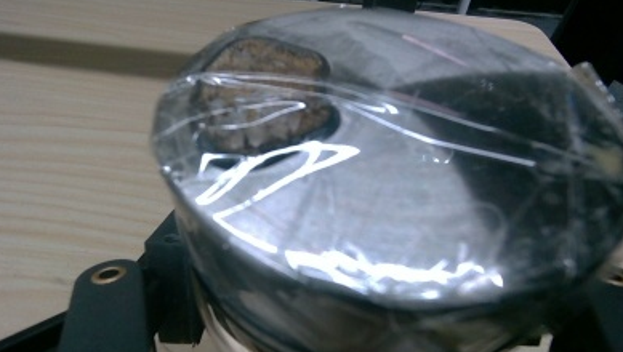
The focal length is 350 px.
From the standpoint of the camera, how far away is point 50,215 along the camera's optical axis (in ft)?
0.48

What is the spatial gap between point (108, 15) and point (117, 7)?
0.73 inches

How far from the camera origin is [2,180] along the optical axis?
0.16 meters

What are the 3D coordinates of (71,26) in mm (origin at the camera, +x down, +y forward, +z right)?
(-117, 267, -188)

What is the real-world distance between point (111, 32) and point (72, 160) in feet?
0.48

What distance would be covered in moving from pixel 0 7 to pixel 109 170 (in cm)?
24.6

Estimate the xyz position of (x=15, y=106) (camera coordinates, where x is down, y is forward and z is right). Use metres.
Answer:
(-0.039, 0.192, -0.168)

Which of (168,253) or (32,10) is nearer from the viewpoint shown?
(168,253)

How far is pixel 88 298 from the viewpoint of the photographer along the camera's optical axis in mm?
64

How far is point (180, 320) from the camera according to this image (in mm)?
79

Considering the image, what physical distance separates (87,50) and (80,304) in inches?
9.53

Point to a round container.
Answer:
[397, 197]

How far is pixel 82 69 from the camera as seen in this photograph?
0.735ft

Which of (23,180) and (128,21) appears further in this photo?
(128,21)

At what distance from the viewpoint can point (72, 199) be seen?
153 mm

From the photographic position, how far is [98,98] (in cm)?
20.4

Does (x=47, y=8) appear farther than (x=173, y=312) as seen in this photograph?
Yes

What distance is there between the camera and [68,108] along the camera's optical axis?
195mm
